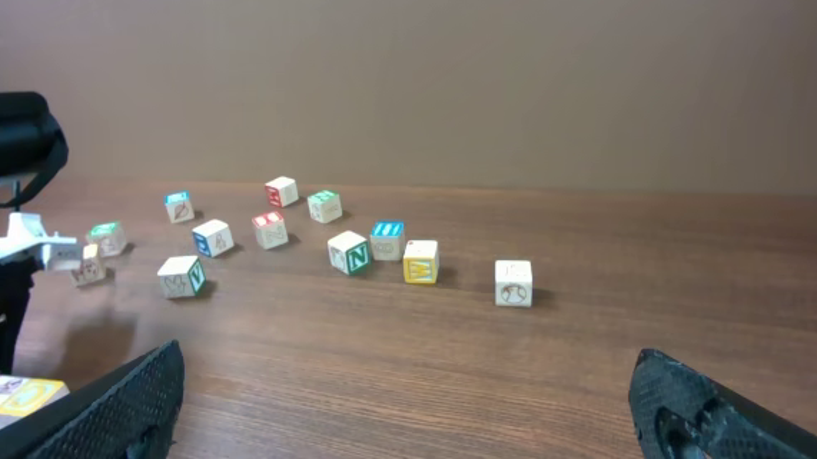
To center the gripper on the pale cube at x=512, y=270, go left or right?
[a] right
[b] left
[a]
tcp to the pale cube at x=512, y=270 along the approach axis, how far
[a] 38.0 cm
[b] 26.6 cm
[b]
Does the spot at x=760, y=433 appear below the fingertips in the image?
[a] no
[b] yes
[b]
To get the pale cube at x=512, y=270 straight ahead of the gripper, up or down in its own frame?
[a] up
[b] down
[b]
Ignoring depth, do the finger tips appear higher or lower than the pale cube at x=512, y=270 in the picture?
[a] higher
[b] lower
[b]
